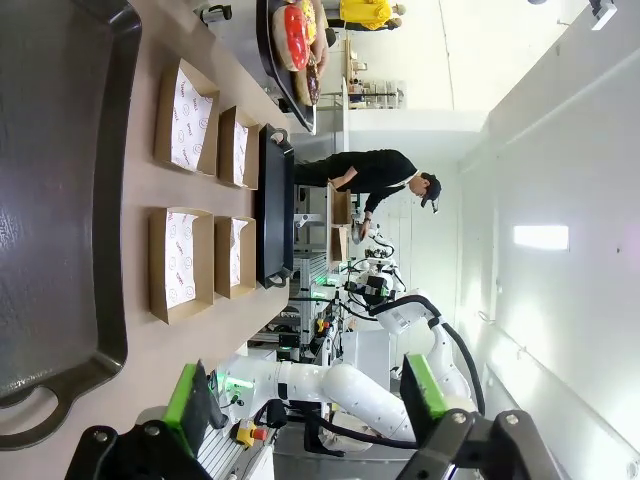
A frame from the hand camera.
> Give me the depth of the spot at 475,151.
418.4cm or so.
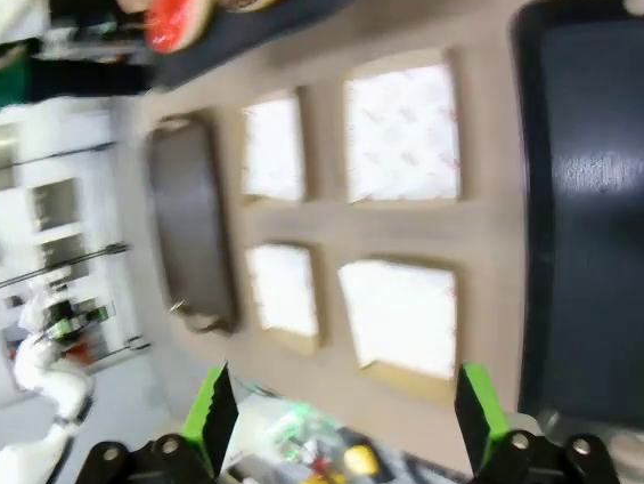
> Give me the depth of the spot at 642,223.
25.1cm or so.
